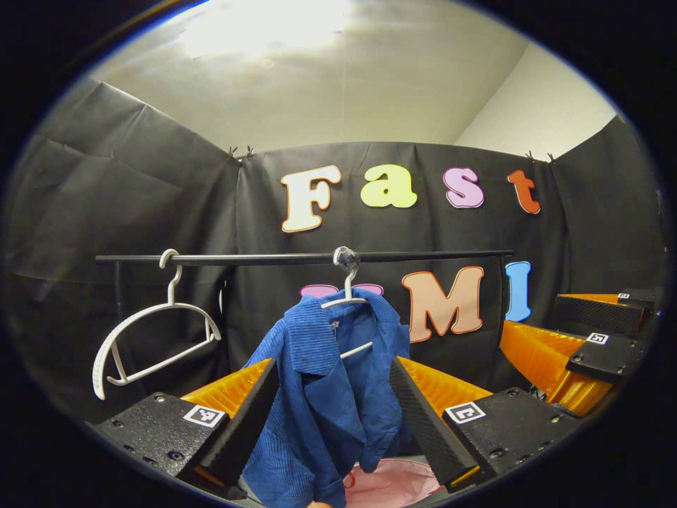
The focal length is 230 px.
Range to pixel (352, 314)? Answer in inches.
14.4 inches

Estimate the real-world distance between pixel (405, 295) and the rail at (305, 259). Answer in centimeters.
53.3 centimeters

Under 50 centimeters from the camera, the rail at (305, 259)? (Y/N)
Y

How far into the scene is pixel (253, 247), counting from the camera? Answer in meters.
0.860 meters

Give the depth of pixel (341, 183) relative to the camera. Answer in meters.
0.861 meters

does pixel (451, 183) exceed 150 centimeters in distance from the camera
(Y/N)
N

